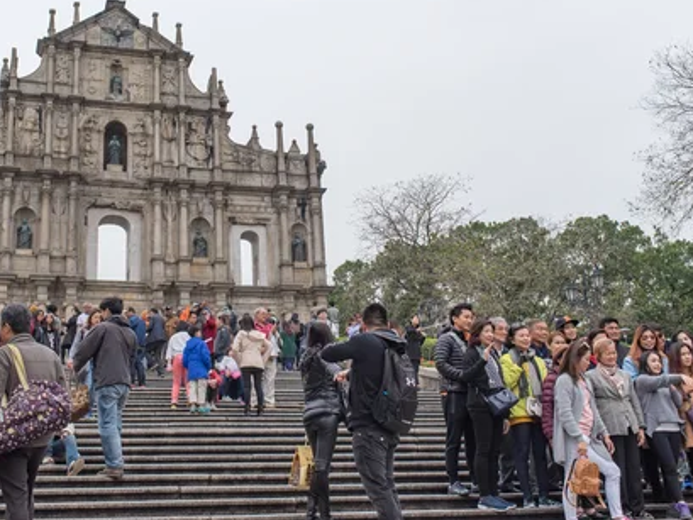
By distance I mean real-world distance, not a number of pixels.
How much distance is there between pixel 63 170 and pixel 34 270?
13.7ft

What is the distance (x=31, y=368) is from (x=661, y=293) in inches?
1928

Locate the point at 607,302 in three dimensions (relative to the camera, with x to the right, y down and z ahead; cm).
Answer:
(1247, 202, 4051)

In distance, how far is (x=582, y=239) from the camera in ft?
151

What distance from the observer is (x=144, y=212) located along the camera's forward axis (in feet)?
107

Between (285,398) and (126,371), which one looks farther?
(285,398)

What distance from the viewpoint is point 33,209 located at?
31046 millimetres

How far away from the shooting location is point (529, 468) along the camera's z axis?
25.8 ft

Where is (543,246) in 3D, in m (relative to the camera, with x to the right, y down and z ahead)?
(8.61, -0.61, 36.88)

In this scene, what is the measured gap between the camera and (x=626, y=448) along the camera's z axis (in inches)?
302

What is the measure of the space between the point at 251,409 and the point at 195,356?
1634 millimetres

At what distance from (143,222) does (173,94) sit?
19.5 ft

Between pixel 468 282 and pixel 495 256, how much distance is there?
4.12 meters

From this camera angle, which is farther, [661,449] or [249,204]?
[249,204]

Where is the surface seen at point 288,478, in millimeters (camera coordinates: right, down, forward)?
(-569, 2142, 8066)

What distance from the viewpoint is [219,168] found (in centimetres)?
3376

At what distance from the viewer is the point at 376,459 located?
228 inches

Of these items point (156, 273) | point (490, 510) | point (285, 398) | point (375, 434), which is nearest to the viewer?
point (375, 434)

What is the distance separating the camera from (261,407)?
1206cm

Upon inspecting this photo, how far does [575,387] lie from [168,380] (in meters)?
10.6

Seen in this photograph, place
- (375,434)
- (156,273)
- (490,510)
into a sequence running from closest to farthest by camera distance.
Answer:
1. (375,434)
2. (490,510)
3. (156,273)

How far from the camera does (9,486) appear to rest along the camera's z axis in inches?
203

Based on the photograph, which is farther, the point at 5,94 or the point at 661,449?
the point at 5,94
